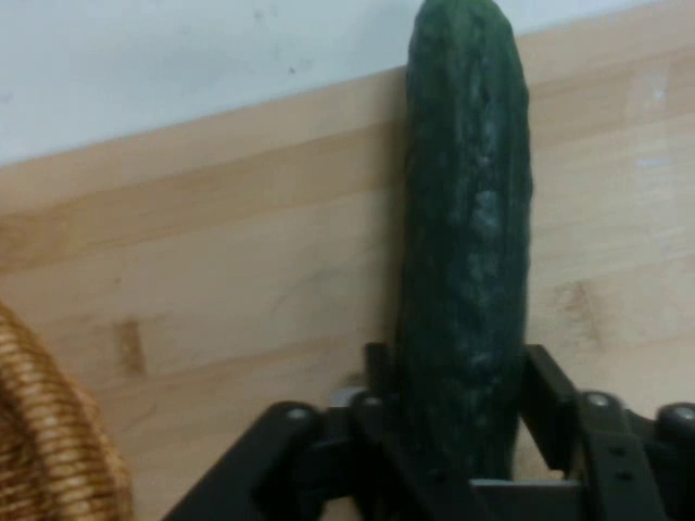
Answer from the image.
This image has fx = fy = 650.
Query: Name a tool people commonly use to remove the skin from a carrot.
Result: A vegetable peeler.
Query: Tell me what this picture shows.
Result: A dark green cucumber lies on a light wooden surface between black gripper jaws, with part of a woven brown item at the lower left.
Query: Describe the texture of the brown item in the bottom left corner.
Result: It has a woven, wicker-like texture.
Query: What's the camera's distance to the spot at (x=178, y=407)?
Result: The spot at (x=178, y=407) sits about 8.3 inches away.
Query: Depth of the spot @ (x=218, y=282) from the viewer?
Result: That's 8.6 inches.
Query: the depth at the spot at (x=9, y=197)?
Result: Close to 9.1 inches.
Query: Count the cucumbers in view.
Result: One cucumber.
